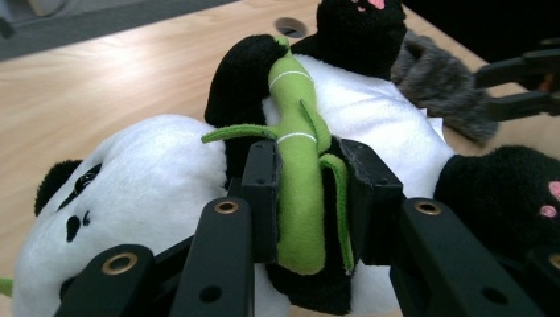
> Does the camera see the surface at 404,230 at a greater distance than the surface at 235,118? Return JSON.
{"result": false}
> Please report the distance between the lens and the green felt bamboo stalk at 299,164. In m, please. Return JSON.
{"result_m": 0.086}
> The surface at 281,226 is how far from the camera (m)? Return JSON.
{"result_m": 0.081}
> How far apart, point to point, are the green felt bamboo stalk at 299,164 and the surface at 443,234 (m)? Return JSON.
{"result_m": 0.041}
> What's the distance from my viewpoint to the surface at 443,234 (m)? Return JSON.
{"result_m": 0.060}
